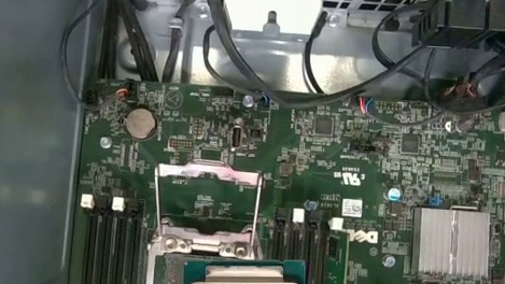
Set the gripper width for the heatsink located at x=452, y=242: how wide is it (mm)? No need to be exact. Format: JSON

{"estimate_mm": 47}

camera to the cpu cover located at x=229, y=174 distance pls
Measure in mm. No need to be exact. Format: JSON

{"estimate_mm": 285}

